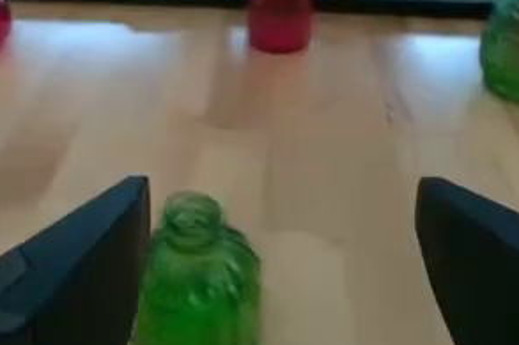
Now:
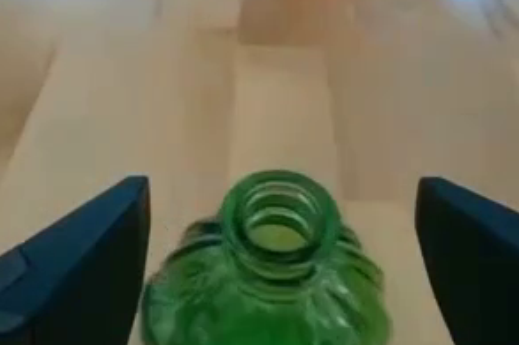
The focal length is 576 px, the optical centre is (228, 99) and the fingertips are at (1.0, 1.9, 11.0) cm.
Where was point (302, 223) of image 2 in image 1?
[204, 222]
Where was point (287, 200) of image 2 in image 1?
[196, 207]
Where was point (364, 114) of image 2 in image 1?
[287, 176]
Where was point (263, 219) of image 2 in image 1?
[183, 217]
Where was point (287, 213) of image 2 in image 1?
[195, 213]
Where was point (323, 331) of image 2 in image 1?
[214, 281]
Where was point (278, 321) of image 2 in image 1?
[188, 275]
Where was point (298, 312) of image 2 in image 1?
[199, 269]
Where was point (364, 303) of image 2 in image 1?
[246, 276]
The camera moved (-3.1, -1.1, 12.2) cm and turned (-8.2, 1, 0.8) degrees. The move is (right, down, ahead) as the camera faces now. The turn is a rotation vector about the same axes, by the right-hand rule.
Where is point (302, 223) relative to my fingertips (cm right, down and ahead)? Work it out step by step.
In image 1: (204, 222)
Lens distortion: small
Without the rotation = (204, 222) rotated by (8.2, -1, -0.8) degrees = (196, 138)
Disparity in x = 196 − 302 = -106 px
Pixels from centre = 196 − 228 = -32 px
Depth = (focal length × move right − pixels from centre × move ahead) ÷ disparity = (576 × (-3.1) − (-32) × 12.2) ÷ (-106) = (-1785.6 − (-390.4)) ÷ (-106) = -1395.2 ÷ (-106) = 13.2 cm
Right of the camera = (x − centre x) × depth ÷ focal length = (302 − 228) × 13.2 ÷ 576 = 1.7 cm
Down from the camera = (y − centre y) × depth ÷ focal length = (223 − 99) × 13.2 ÷ 576 = 2.8 cm
Offset = (right, down, depth) − fingertips = (1.7, 2.8, 13.2) − (1.0, 1.9, 11.0) = (0.7, 0.9, 2.2) cm
Would closing now pinch that exact spot? no
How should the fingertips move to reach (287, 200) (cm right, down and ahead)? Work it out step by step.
In image 1: (196, 207)
Lens distortion: small
Without the rotation = (196, 207) rotated by (8.2, -1, -0.8) degrees = (187, 124)
Disparity in x = 187 − 287 = -100 px
Pixels from centre = 187 − 228 = -41 px
Depth = (focal length × move right − pixels from centre × move ahead) ÷ disparity = (576 × (-3.1) − (-41) × 12.2) ÷ (-100) = (-1785.6 − (-500.2)) ÷ (-100) = -1285.4 ÷ (-100) = 12.9 cm
Right of the camera = (x − centre x) × depth ÷ focal length = (287 − 228) × 12.9 ÷ 576 = 1.3 cm
Down from the camera = (y − centre y) × depth ÷ focal length = (200 − 99) × 12.9 ÷ 576 = 2.3 cm
Offset = (right, down, depth) − fingertips = (1.3, 2.3, 12.9) − (1.0, 1.9, 11.0) = (0.3, 0.4, 1.9) cm
Would closing now pinch that exact spot? no
